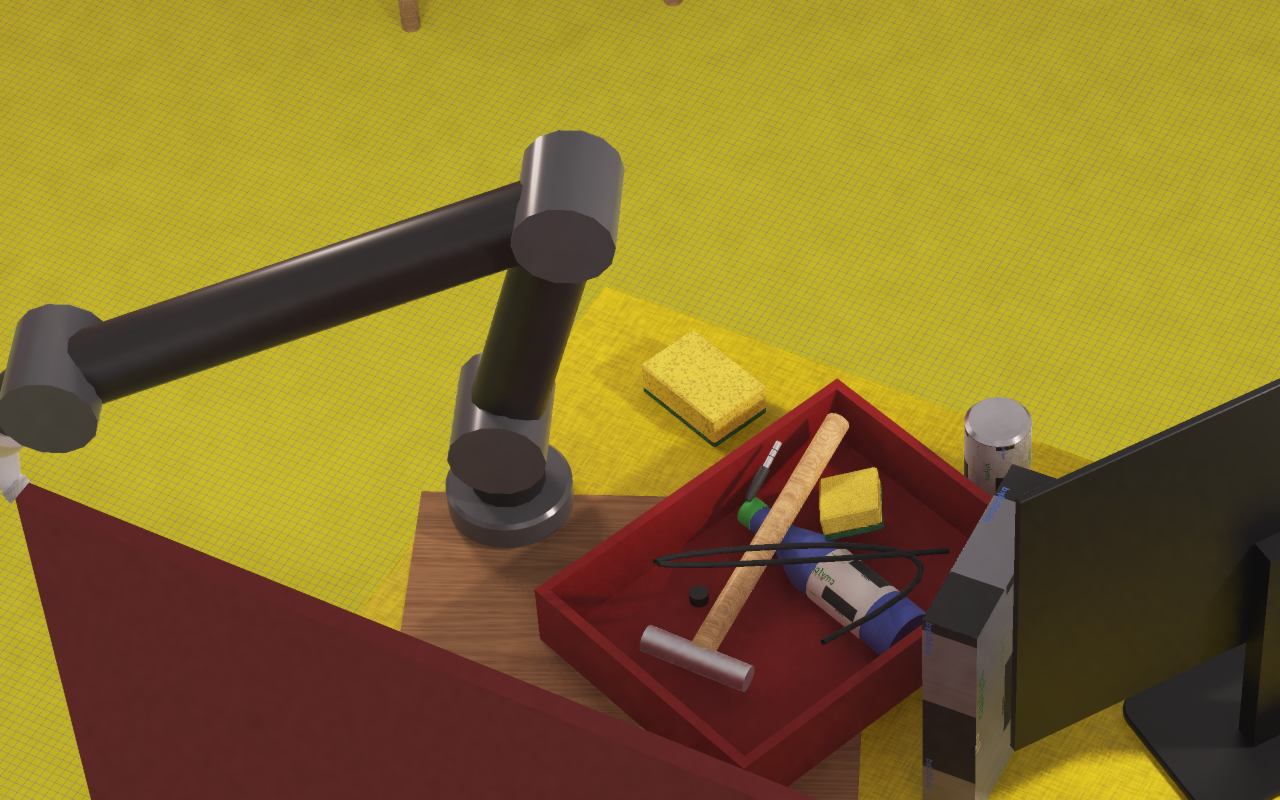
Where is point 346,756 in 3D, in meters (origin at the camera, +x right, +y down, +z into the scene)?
(-0.243, 0.296, 3.372)

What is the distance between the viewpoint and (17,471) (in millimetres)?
4091

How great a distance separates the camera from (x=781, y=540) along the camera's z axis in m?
3.974

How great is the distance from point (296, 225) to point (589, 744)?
99.24 inches

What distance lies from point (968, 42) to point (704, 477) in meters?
1.907

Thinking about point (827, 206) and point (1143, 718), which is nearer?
point (1143, 718)

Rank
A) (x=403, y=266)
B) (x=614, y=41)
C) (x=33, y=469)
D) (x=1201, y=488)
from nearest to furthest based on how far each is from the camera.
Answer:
(x=1201, y=488) → (x=403, y=266) → (x=33, y=469) → (x=614, y=41)

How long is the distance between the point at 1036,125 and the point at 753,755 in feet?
6.768

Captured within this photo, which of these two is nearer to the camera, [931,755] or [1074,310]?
[931,755]

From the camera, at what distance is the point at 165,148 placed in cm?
572.0

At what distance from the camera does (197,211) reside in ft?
18.473

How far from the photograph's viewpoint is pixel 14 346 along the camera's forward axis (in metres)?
3.886

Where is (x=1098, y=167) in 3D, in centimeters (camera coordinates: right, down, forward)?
(63.0, -32.0, 559.4)

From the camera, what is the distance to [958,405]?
5.308 meters

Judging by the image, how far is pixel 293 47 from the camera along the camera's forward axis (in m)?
5.849

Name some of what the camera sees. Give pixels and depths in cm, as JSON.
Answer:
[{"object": "sponge", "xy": [851, 504], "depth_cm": 396.4}]

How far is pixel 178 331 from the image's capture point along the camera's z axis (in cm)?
382.8

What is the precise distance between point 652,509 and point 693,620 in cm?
11.6
